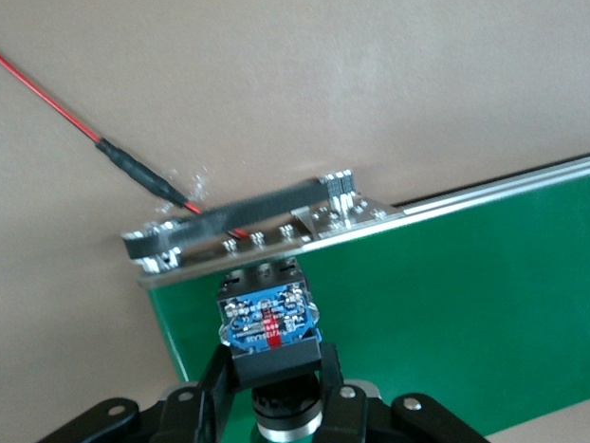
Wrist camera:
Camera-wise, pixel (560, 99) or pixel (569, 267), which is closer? pixel (569, 267)
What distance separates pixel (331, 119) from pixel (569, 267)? approx. 16.7 cm
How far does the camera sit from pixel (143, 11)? approx. 20.8 cm
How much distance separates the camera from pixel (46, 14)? approx. 20.1 cm
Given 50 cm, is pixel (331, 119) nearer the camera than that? yes
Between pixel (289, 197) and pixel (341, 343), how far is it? approx. 8.3 cm
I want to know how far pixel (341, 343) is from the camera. approx. 19.5 cm
